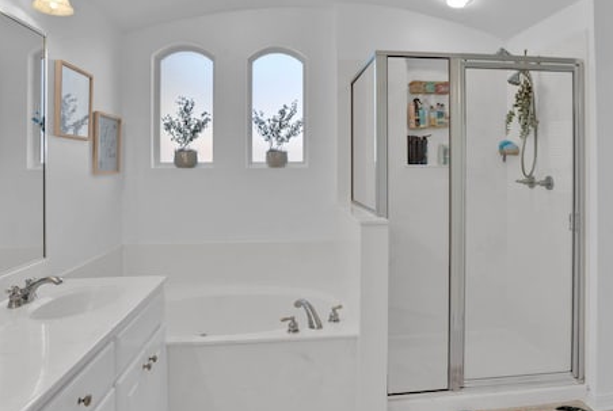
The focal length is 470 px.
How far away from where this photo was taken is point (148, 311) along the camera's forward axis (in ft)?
6.96

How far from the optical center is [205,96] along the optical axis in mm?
3718

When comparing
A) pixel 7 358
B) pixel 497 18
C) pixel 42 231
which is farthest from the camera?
pixel 497 18

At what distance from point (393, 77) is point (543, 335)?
1.84 metres

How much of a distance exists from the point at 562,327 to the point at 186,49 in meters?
3.30

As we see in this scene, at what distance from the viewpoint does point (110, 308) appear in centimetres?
189

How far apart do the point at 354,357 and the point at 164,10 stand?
2.62 metres

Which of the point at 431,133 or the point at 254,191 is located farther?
the point at 254,191

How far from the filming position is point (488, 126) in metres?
2.70

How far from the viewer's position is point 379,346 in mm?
2418

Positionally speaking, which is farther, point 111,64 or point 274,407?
point 111,64

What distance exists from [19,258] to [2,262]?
0.44ft

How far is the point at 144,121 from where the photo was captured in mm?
3644

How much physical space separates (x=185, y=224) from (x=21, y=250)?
61.7 inches

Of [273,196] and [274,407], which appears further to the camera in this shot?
[273,196]

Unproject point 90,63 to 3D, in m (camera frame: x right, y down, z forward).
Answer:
(-1.32, -0.88, 2.96)

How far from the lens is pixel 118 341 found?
5.74 ft

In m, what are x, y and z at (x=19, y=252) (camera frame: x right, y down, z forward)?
(-1.25, 0.20, 2.18)

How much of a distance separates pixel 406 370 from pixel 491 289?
0.71 meters

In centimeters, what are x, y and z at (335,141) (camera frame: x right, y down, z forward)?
(23, -50, 363)

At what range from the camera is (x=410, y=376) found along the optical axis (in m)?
2.66

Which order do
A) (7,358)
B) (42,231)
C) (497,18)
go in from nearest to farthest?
(7,358) → (42,231) → (497,18)

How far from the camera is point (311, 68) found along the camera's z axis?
3659mm
